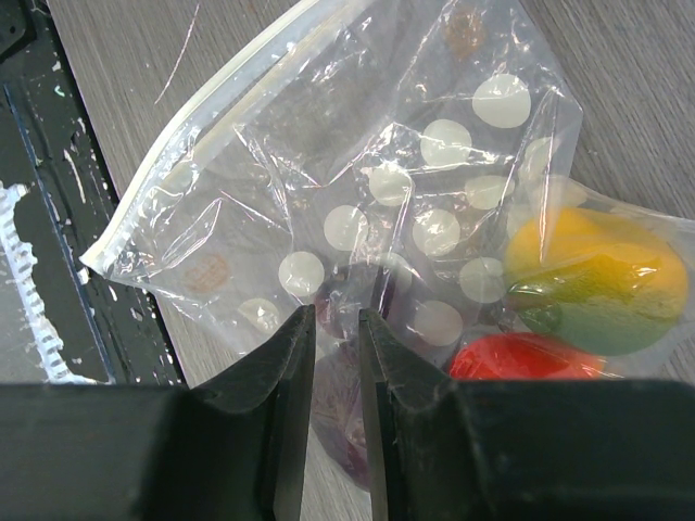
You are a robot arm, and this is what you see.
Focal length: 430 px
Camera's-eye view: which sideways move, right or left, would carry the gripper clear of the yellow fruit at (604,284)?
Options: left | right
left

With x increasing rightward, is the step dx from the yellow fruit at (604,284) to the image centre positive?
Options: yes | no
no

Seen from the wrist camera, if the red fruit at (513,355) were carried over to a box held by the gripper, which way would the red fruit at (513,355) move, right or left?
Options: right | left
left

